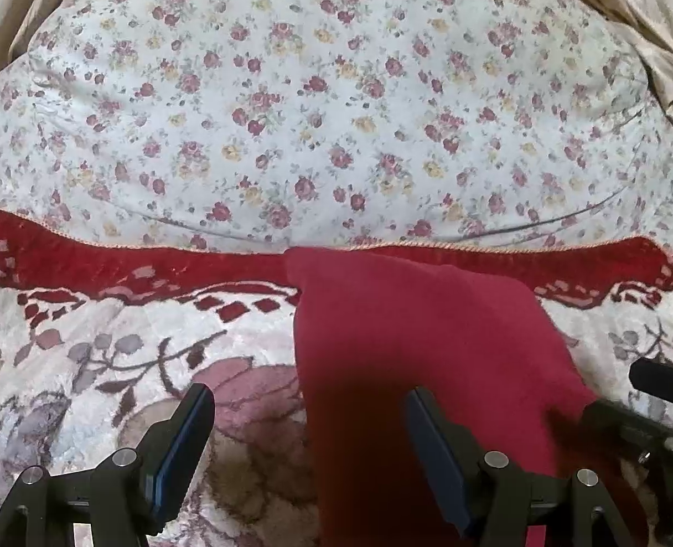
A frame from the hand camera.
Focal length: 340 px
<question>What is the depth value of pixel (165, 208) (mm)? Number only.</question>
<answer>400</answer>
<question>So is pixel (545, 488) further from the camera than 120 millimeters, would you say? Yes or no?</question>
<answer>No.</answer>
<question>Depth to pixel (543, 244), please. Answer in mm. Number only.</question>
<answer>448</answer>
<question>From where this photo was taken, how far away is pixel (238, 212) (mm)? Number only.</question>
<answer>408</answer>
